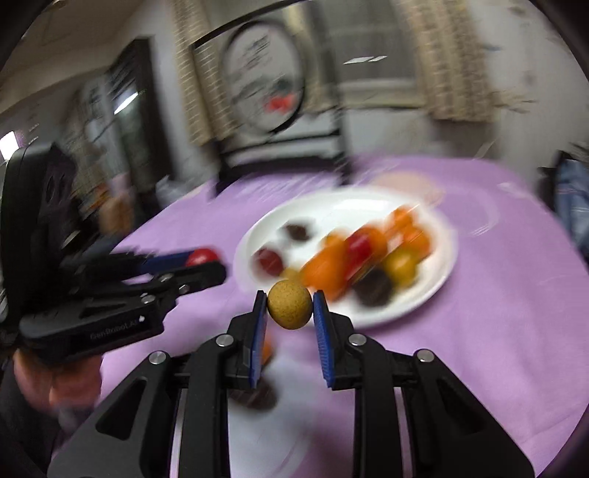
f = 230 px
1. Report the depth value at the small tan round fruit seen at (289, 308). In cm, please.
roughly 11.6 cm
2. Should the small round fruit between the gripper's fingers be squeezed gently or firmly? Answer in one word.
Gently
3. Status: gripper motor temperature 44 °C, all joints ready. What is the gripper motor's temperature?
The gripper motor is at 44 °C.
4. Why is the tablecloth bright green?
The tablecloth isn't green; it is purple.
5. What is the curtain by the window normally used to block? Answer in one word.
Light
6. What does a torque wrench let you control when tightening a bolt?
It lets you control how much turning force is applied to the bolt.
